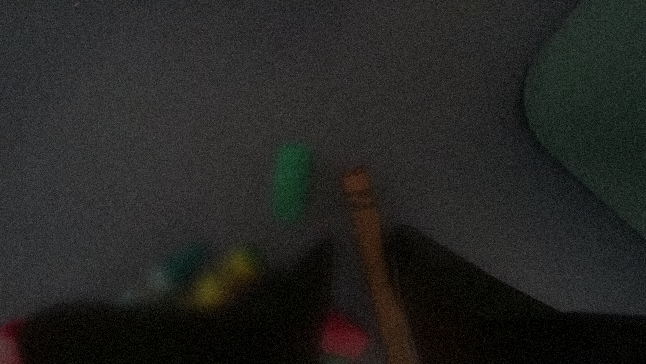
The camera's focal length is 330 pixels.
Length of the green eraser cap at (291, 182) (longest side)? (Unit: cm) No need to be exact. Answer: I'd guess 2 cm.
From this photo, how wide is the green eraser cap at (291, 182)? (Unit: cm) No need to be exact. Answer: Roughly 1 cm.
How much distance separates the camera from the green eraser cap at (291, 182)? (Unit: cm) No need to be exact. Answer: It's 9 cm away.
